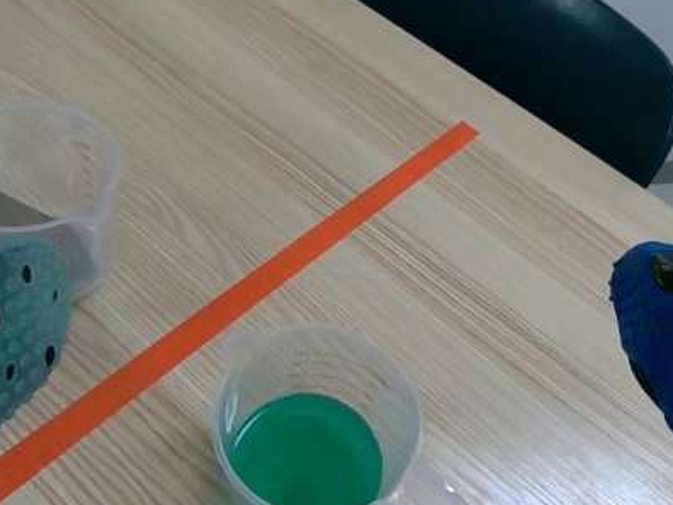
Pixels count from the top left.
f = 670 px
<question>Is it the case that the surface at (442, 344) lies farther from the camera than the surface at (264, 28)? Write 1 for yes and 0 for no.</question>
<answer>0</answer>
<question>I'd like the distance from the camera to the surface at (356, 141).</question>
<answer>52.5 centimetres</answer>
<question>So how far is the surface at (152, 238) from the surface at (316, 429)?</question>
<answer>17.4 centimetres</answer>
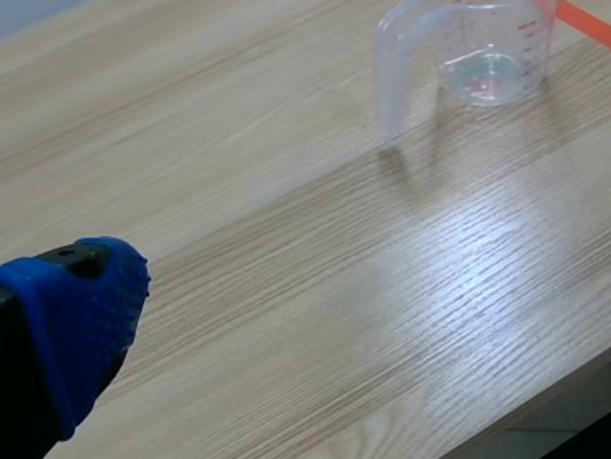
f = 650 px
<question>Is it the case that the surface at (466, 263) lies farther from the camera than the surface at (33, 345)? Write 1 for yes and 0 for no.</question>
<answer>1</answer>
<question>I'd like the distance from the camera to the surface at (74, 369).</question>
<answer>9.6 centimetres</answer>
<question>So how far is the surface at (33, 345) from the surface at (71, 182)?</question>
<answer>42.3 centimetres</answer>
